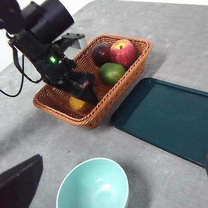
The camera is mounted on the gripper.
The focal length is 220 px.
The photo places the bowl seen at <93, 195> at a depth of 15.8 inches.
The photo places the tray seen at <184, 120> at a depth of 17.3 inches.
Relative to the camera, the table seen at <198, 34> sits at a depth of 24.1 inches.
The camera is separated from the spot at pixel <94, 190> by 15.9 inches.
Between the spot at pixel <42, 67> and the spot at pixel <27, 171>, the nearer to the camera turns out to be the spot at pixel <27, 171>.
From the lens, the yellow fruit seen at <80, 104> is about 20.4 inches away.
The spot at pixel <6, 70> is at a depth of 32.4 inches.
